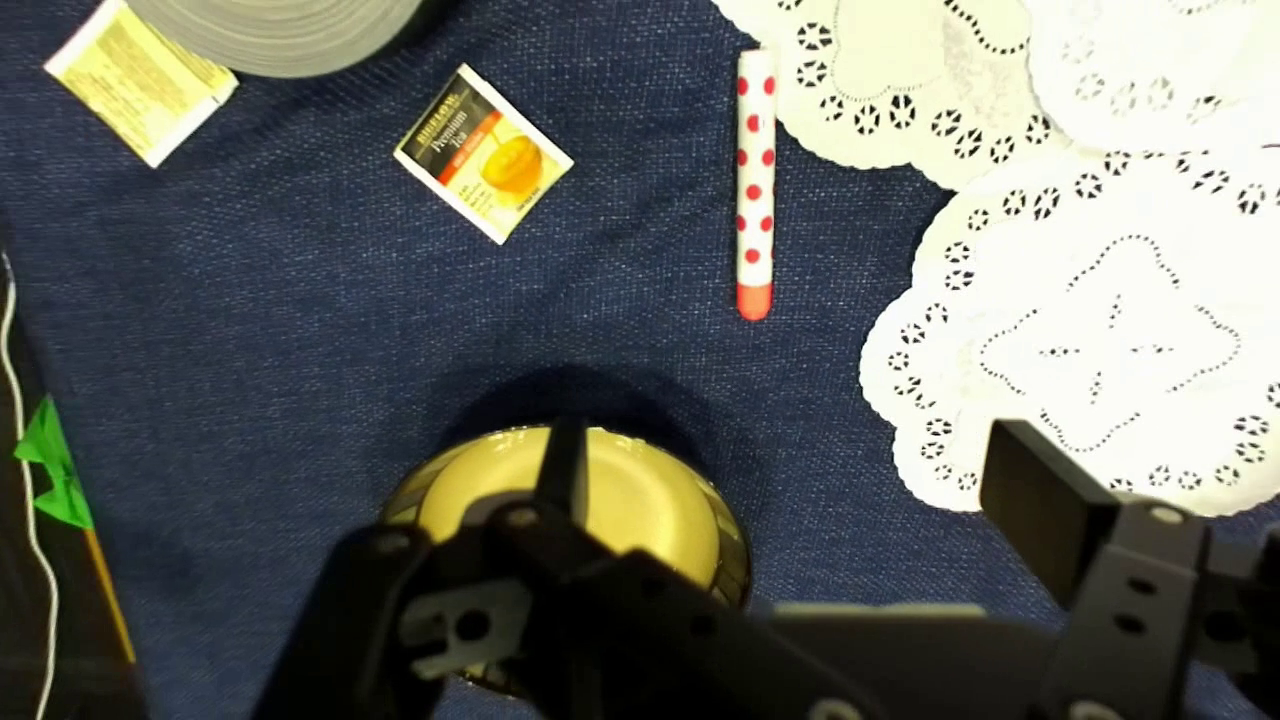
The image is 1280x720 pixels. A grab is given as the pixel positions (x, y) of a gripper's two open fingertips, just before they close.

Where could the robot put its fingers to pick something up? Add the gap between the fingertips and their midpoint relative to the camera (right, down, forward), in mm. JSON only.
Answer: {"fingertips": [[713, 195], [793, 191]], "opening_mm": 37, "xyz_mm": [50, -79, 344]}

